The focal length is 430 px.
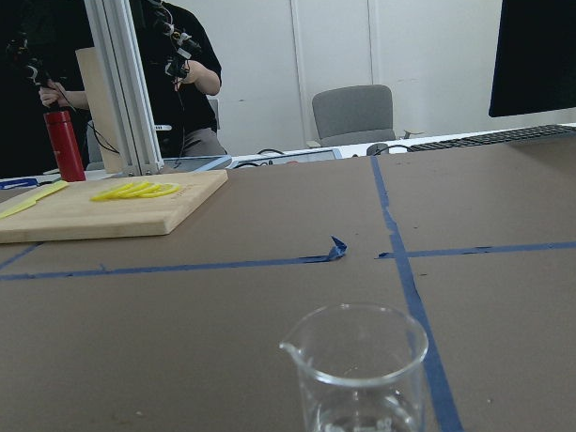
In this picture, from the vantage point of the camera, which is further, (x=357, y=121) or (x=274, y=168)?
(x=357, y=121)

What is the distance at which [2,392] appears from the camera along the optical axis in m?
0.251

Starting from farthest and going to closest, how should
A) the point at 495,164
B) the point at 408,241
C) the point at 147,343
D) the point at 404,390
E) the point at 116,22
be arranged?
the point at 116,22 > the point at 495,164 > the point at 408,241 > the point at 147,343 > the point at 404,390

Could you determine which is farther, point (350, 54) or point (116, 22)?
point (350, 54)

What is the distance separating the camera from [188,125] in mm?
1761

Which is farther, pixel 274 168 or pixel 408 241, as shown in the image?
pixel 274 168

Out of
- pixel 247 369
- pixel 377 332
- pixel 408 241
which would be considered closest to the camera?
pixel 377 332

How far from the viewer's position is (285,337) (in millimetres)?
270

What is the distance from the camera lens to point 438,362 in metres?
0.233

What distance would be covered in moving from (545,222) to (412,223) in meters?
0.115

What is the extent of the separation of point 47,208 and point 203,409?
0.466 metres

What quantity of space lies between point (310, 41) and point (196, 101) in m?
0.988

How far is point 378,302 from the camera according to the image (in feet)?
0.969

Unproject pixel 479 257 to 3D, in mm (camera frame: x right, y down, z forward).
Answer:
(150, 33, 340)

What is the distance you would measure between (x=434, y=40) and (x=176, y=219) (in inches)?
92.46

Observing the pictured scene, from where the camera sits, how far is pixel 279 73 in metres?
2.534

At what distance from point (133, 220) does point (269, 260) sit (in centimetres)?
19.0

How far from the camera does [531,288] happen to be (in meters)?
0.290

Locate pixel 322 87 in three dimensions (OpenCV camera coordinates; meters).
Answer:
(0.204, -0.753, 2.543)

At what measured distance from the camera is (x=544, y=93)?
0.745 metres

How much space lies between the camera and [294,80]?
8.336ft

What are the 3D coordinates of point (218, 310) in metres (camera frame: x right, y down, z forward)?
(-0.050, 0.067, 0.311)

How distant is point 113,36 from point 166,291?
0.512m
